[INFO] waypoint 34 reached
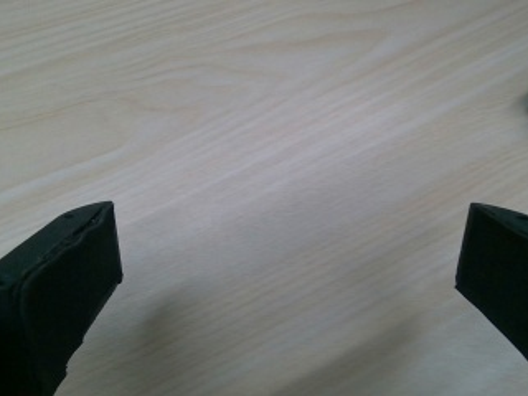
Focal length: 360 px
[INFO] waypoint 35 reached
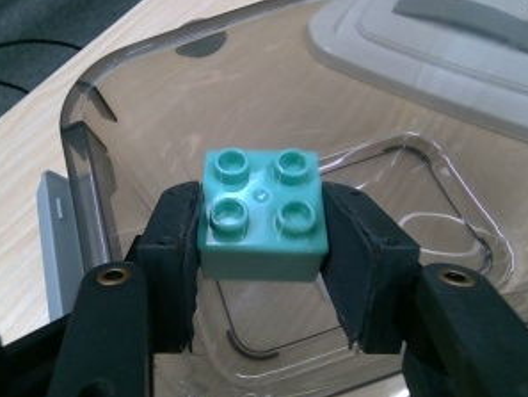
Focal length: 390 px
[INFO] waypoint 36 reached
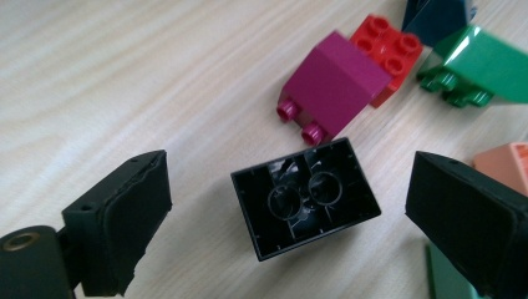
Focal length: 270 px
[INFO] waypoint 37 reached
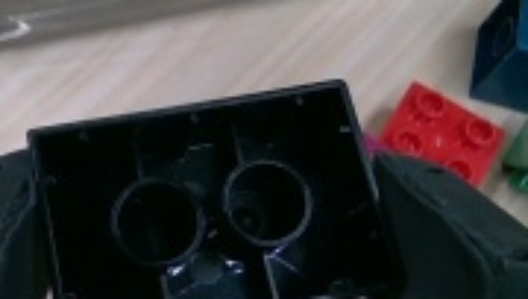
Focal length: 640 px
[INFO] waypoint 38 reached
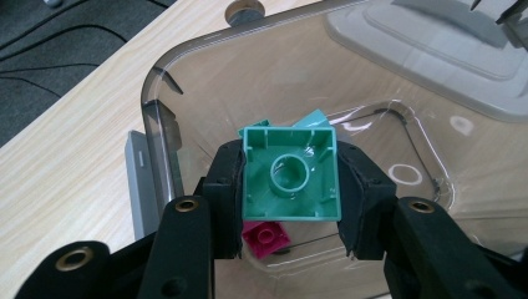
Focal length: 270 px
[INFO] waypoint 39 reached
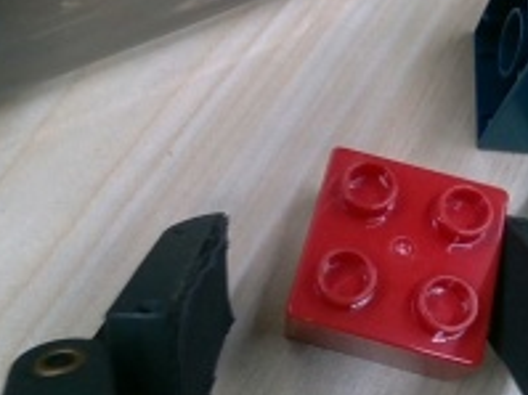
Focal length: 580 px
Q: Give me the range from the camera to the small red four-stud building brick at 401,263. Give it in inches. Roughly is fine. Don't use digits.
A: Three inches.
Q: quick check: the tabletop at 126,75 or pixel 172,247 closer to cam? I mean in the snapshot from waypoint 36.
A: Pixel 172,247.
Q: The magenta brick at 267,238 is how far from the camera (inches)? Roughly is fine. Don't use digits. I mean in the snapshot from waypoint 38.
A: Nine inches.
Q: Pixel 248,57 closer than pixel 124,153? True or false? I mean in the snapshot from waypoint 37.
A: False.
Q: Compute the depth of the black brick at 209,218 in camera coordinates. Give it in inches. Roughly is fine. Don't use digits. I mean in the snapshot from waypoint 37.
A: Four inches.
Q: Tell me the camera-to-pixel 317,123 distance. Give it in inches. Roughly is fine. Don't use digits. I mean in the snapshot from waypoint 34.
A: Six inches.
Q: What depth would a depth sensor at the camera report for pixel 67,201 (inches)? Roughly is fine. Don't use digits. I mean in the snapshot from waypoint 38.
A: Eleven inches.
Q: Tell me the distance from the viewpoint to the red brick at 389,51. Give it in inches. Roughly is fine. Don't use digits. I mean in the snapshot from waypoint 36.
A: Five inches.
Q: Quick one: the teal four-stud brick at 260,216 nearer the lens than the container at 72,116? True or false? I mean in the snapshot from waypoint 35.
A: True.
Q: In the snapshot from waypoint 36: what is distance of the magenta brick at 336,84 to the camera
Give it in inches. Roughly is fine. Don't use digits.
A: Four inches.
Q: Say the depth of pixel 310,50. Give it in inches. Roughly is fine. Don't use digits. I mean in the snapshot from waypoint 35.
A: Thirteen inches.
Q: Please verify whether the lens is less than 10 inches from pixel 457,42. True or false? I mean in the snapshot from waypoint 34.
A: True.
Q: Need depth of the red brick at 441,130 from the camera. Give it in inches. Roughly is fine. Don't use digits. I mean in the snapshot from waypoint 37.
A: Eight inches.
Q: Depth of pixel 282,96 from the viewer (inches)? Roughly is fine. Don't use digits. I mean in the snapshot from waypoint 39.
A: Five inches.
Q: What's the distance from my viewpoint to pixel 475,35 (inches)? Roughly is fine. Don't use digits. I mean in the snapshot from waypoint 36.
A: Five inches.
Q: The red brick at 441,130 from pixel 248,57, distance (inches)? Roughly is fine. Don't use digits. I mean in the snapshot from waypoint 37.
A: Three inches.
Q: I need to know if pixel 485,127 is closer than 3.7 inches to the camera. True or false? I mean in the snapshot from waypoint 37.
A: False.
